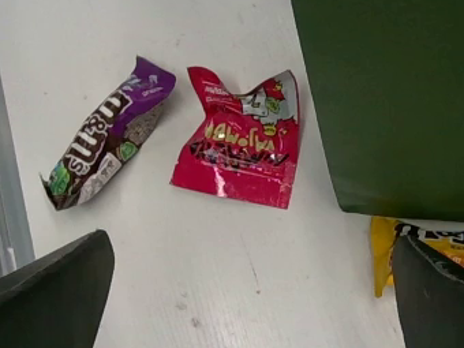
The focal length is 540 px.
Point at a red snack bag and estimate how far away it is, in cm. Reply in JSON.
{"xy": [240, 154], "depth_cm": 38.6}
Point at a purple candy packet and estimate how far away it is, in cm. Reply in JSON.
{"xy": [119, 126], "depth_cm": 39.2}
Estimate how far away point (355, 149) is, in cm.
25.6
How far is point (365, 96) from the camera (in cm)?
20.2
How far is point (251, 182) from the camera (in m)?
0.382
